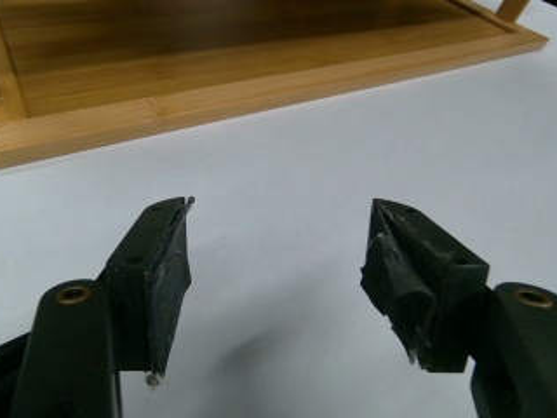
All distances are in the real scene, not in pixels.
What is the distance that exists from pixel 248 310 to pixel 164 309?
66 mm

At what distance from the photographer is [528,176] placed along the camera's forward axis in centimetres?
23.5

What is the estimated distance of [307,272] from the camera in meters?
0.16

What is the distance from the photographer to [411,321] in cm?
7.8

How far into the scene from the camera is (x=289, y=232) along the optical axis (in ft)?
0.55

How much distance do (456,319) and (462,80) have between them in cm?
28.2

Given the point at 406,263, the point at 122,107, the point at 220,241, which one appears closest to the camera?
the point at 406,263

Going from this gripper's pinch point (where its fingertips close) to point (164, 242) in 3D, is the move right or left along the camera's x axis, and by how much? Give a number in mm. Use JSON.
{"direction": "left", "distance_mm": 25}

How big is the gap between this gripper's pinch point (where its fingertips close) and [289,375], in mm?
51

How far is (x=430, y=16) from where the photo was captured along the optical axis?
1.236ft

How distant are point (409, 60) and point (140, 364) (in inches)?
11.38

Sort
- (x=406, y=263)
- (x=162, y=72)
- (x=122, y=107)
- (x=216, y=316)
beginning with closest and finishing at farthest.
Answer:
(x=406, y=263)
(x=216, y=316)
(x=122, y=107)
(x=162, y=72)

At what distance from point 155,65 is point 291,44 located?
10.6 centimetres

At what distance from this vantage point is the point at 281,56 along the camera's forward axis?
26.6 centimetres

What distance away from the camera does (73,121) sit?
175 mm

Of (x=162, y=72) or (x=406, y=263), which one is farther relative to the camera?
(x=162, y=72)

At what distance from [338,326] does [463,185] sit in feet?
0.40

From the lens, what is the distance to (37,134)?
6.51 inches

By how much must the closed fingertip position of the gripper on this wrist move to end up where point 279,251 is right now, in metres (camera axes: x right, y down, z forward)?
(0.000, 0.011, 0.047)

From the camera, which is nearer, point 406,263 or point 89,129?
point 406,263

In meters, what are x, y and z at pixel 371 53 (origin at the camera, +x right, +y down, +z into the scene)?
(0.071, -0.120, 0.297)

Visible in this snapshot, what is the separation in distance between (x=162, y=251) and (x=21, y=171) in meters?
0.12

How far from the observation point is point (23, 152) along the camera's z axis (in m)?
0.16

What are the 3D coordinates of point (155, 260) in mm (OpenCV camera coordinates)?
(-24, 10, 73)

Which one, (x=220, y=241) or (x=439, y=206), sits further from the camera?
(x=439, y=206)

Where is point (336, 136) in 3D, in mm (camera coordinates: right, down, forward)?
(33, -42, 223)

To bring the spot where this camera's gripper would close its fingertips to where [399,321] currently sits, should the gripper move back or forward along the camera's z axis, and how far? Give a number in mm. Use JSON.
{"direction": "back", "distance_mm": 34}
